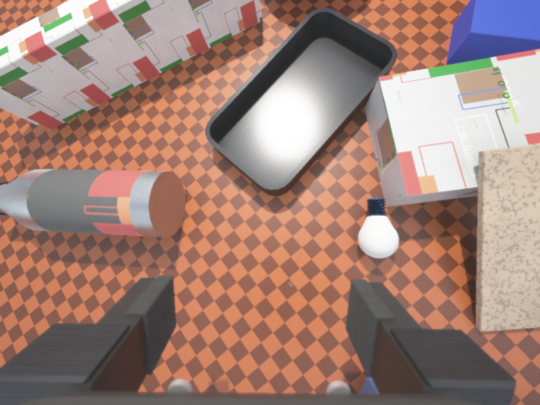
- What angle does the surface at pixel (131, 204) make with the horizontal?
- 12°
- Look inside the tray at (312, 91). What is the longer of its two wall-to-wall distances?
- 15.8 cm
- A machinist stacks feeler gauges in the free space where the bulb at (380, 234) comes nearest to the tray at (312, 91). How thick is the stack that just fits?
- 5.4 cm
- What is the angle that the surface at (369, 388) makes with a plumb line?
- 0°
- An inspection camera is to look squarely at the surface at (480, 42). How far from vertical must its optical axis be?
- 90°
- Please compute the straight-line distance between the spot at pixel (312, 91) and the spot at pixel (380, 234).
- 14.3 cm
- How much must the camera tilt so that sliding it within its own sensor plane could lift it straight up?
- 76°
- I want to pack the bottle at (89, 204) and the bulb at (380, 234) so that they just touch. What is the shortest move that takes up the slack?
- 15.0 cm
